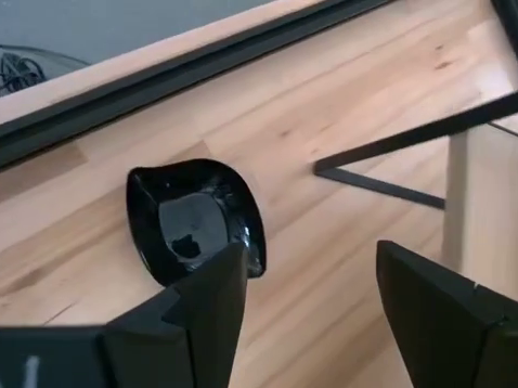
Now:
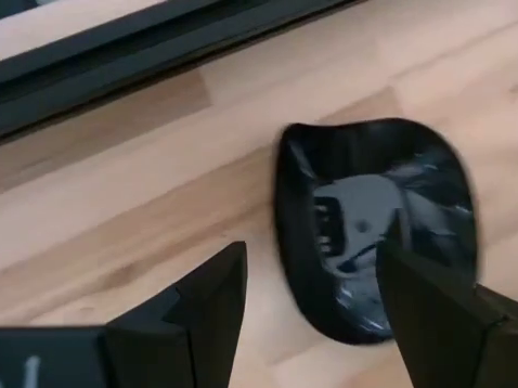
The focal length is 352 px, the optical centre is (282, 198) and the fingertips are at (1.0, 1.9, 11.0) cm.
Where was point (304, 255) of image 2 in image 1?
[157, 249]
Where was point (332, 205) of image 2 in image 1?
[173, 215]
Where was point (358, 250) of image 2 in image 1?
[195, 242]
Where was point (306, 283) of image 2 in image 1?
[162, 266]
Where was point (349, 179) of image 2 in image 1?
[184, 197]
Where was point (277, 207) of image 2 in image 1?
[131, 218]
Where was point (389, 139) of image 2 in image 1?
[196, 171]
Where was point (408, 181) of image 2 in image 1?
[216, 195]
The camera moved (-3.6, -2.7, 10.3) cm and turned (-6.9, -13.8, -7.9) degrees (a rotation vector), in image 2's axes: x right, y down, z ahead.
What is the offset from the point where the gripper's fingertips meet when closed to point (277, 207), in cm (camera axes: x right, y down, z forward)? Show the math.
In image 1: (131, 218)
Lens distortion: small
Without the rotation = (131, 218) rotated by (6.9, 13.8, 7.9) degrees = (225, 162)
Parallax in x = 225 - 277 = -52 px
Pixels from centre = 225 - 282 = -57 px
Depth = (focal length * move right - pixels from centre * move ahead) / parallax = (352 * (-3.6) - (-57) * 10.3) / (-52) = (-1267.2 - (-587.1)) / (-52) = -680.1 / (-52) = 13.1 cm
Right of the camera = (x - centre x) * depth / focal length = (277 - 282) * 13.1 / 352 = -0.2 cm
Down from the camera = (y - centre y) * depth / focal length = (207 - 198) * 13.1 / 352 = 0.3 cm
Offset = (right, down, depth) - fingertips = (-0.2, 0.3, 13.1) - (1.0, 1.9, 11.0) = (-1.2, -1.6, 2.1) cm
Between the fingers? no
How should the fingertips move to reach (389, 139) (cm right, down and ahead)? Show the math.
In image 1: (196, 171)
Lens distortion: small
Without the rotation = (196, 171) rotated by (6.9, 13.8, 7.9) degrees = (289, 123)
Parallax in x = 289 - 389 = -100 px
Pixels from centre = 289 - 282 = 7 px
Depth = (focal length * move right - pixels from centre * move ahead) / parallax = (352 * (-3.6) - 7 * 10.3) / (-100) = (-1267.2 - 72.1) / (-100) = -1339.3 / (-100) = 13.4 cm
Right of the camera = (x - centre x) * depth / focal length = (389 - 282) * 13.4 / 352 = 4.1 cm
Down from the camera = (y - centre y) * depth / focal length = (139 - 198) * 13.4 / 352 = -2.2 cm
Offset = (right, down, depth) - fingertips = (4.1, -2.2, 13.4) - (1.0, 1.9, 11.0) = (3.1, -4.1, 2.4) cm
Between the fingers? no
